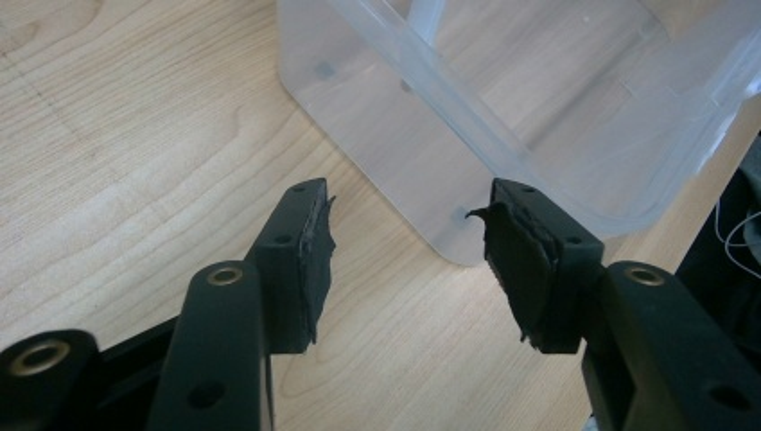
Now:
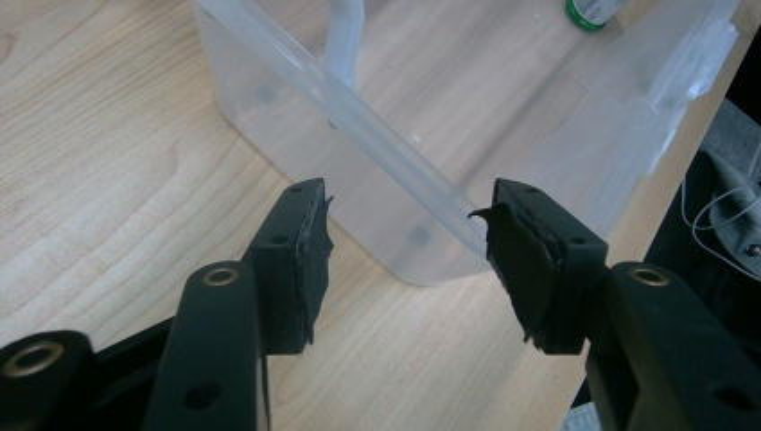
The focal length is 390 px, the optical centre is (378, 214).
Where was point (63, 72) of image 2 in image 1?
[142, 36]
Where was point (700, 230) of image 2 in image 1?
[733, 247]
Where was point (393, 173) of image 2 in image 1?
[464, 133]
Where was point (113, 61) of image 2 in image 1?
[187, 29]
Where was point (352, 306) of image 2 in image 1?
[393, 277]
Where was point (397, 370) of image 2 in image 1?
[433, 344]
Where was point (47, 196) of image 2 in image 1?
[120, 146]
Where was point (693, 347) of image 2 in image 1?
on the gripper
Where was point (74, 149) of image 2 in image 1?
[146, 106]
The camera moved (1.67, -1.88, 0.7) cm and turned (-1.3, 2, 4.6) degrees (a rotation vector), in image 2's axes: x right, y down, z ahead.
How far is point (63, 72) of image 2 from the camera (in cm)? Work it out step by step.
In image 1: (142, 36)
Lens distortion: small
Corrected for the turn = (142, 36) rotated by (1.3, -2, -4.6) degrees = (106, 42)
Parallax in x = 106 - 63 = 43 px
Pixels from centre = 106 - 378 = -272 px
Depth = (focal length * move right - pixels from centre * move ahead) / parallax = (390 * 1.67 - (-272) * 0.7) / 43 = (651.3 - (-190.4)) / 43 = 841.7 / 43 = 19.6 cm
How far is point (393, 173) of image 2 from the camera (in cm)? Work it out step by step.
In image 1: (464, 133)
Lens distortion: small
Corrected for the turn = (464, 133) rotated by (1.3, -2, -4.6) degrees = (443, 118)
Parallax in y = 118 - 173 = -55 px
Pixels from centre = 118 - 214 = -96 px
Depth = (focal length * move down - pixels from centre * move ahead) / parallax = (390 * (-1.88) - (-96) * 0.7) / (-55) = (-733.2 - (-67.2)) / (-55) = -666 / (-55) = 12.1 cm
